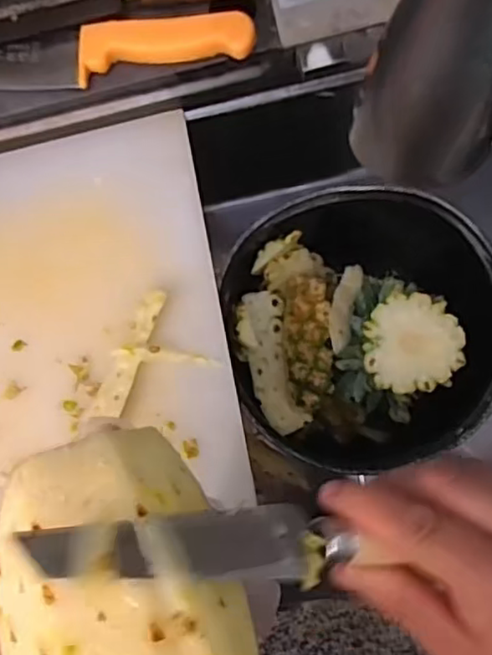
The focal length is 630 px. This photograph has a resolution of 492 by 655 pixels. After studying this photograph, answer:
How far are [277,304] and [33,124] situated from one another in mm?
261

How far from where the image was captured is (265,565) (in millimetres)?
228

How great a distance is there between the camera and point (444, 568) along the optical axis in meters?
0.230

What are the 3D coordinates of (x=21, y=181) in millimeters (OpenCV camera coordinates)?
(-196, -126, 546)

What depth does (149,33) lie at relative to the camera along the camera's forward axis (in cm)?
47.7

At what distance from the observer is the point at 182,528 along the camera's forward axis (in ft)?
0.722

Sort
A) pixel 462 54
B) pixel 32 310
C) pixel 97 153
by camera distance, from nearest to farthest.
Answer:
pixel 462 54
pixel 32 310
pixel 97 153

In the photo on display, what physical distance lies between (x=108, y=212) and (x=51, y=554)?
0.377 metres

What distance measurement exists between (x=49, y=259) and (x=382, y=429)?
0.372m

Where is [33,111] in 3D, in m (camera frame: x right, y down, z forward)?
(-0.167, -0.166, 0.495)

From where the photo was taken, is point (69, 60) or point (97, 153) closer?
point (69, 60)

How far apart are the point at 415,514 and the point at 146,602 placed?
0.340 feet

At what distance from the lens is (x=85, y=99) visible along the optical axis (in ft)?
1.645

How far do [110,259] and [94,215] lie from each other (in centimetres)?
4.7

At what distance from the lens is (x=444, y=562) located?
0.229 metres

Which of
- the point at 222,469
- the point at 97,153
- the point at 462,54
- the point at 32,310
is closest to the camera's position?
the point at 462,54

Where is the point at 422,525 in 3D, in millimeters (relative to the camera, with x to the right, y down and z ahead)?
(64, 73, 234)

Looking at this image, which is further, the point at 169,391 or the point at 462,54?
the point at 169,391

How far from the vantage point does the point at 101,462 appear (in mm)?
228

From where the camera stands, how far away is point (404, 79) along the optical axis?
0.231 m

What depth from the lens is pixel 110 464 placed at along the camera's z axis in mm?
228

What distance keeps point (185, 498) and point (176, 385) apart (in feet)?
0.756
